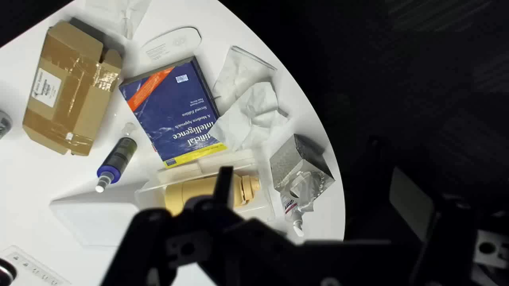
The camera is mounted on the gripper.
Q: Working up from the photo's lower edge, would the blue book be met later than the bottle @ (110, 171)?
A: yes
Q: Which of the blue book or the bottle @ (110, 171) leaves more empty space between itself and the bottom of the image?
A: the blue book
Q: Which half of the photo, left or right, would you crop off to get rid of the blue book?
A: left
